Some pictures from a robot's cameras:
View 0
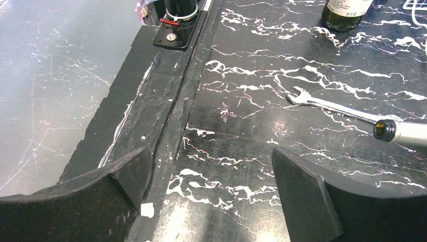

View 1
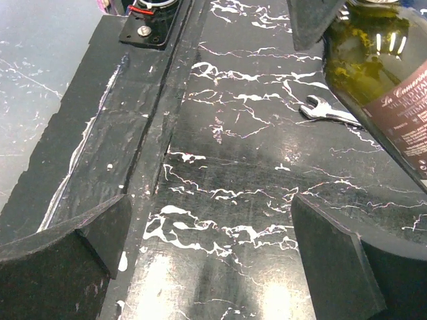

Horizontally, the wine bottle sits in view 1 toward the right.
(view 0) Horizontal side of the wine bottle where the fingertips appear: left
